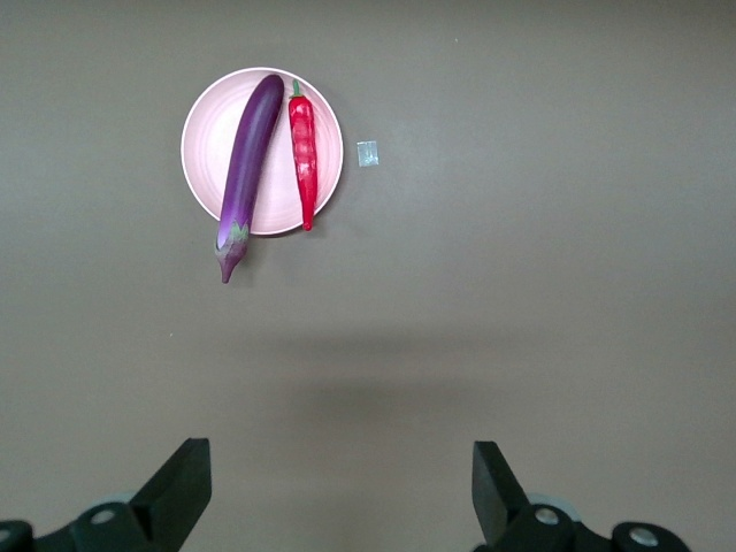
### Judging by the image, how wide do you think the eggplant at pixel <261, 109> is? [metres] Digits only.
0.035

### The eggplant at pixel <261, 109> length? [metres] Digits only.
0.237

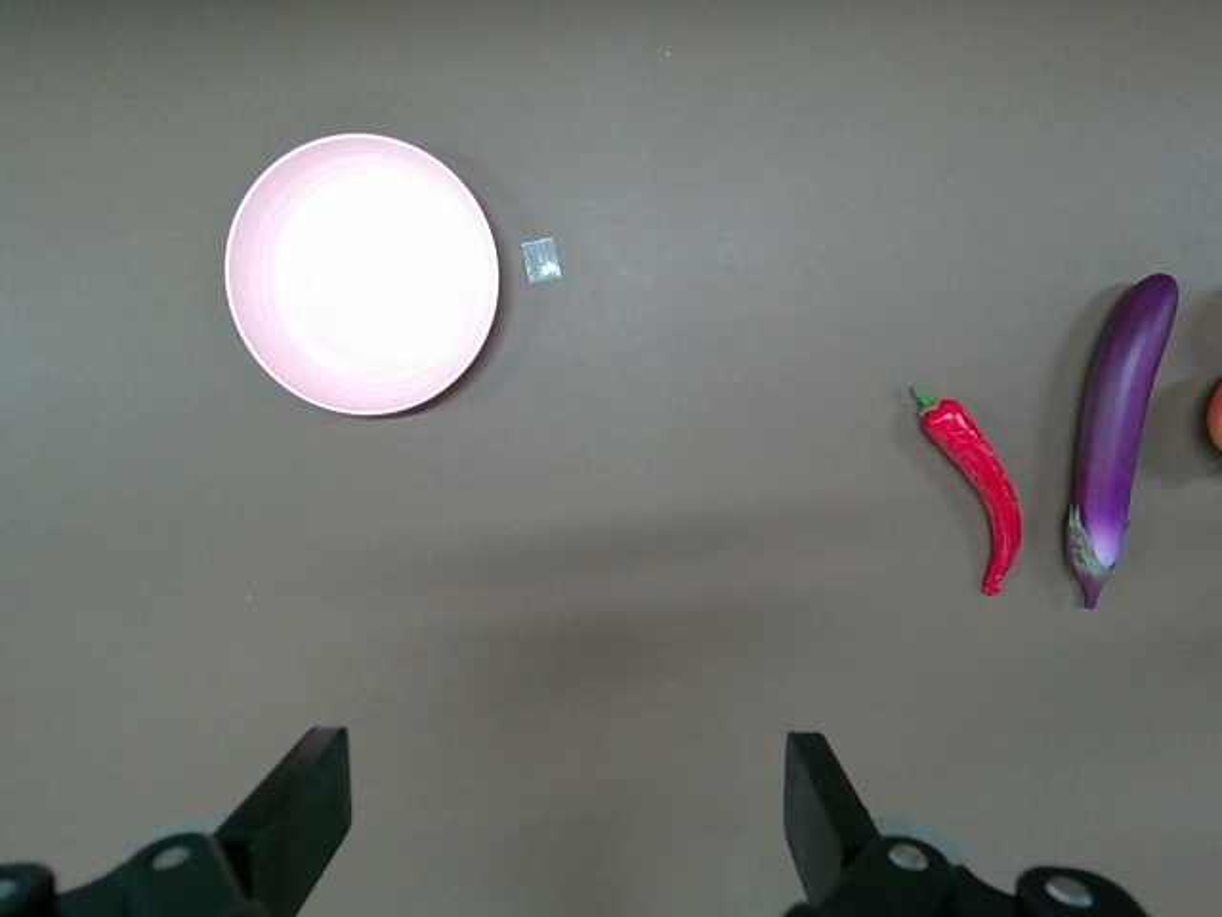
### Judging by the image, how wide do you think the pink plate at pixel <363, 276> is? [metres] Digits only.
0.195

